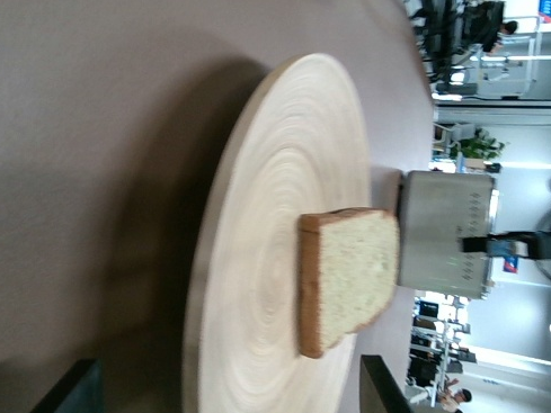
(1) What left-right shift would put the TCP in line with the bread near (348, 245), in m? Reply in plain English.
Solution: Best guess: 0.084 metres to the right.
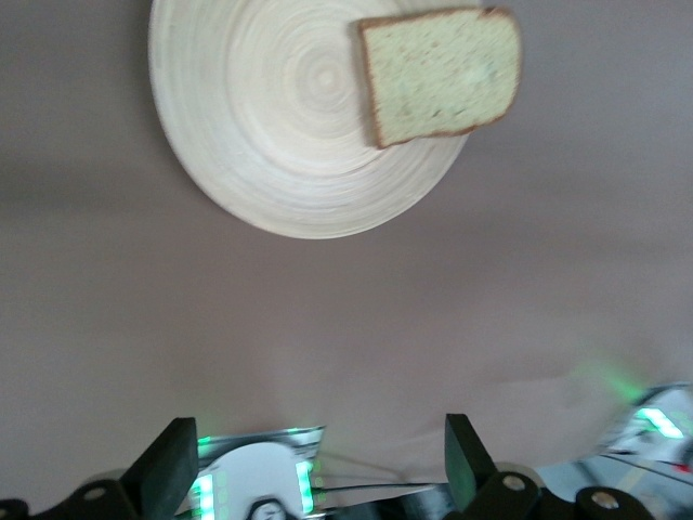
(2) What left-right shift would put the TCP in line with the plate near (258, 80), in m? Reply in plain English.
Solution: Best guess: 0.072 metres to the left.
